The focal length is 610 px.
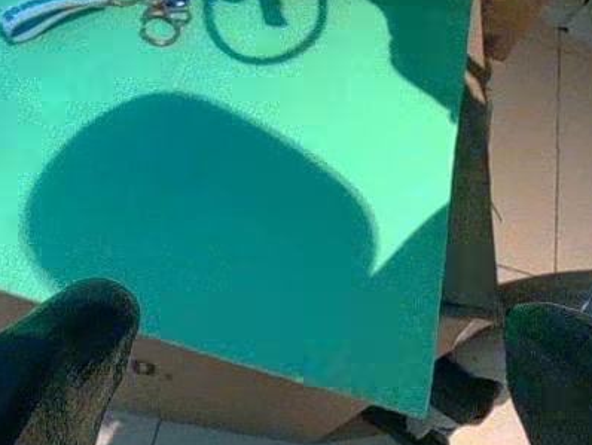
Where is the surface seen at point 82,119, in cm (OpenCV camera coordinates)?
(-10.9, -5.2, 31.2)

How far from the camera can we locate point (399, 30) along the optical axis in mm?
400

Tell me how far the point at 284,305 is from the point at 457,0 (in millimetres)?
256

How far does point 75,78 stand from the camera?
1.055 ft

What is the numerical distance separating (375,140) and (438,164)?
3.9 centimetres

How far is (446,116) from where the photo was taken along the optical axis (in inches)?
14.90

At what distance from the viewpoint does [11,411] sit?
61 mm

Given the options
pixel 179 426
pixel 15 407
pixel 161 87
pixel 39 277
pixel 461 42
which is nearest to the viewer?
pixel 15 407

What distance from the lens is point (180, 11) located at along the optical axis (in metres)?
0.360

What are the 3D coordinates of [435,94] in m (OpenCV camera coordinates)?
(0.084, -0.077, 0.385)

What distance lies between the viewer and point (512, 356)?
10.2 cm

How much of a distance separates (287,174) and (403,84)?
10.4cm

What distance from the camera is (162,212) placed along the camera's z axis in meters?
0.301

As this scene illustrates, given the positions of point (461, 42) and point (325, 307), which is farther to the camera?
point (461, 42)

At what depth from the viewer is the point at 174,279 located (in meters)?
0.287

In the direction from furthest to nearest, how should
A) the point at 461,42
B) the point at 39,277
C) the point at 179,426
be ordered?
the point at 179,426
the point at 461,42
the point at 39,277

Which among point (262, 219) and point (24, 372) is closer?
point (24, 372)

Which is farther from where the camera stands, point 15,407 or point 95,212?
point 95,212

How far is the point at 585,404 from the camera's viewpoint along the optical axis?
80mm

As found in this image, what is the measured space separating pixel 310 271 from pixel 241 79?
119 millimetres

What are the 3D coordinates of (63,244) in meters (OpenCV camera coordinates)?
(-0.109, 0.011, 0.280)

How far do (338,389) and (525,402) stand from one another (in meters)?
0.194
